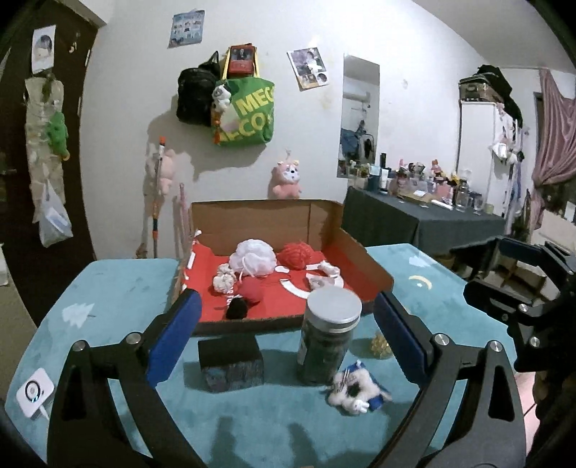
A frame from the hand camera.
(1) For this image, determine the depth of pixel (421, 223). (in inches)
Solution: Depth: 33.3 inches.
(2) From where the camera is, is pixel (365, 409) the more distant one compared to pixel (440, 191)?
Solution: No
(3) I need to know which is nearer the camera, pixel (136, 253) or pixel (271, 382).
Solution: Pixel (271, 382) is closest.
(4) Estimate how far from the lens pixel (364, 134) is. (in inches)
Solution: Roughly 52.8 inches.
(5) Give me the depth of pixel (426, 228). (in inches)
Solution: Maybe 34.0 inches.
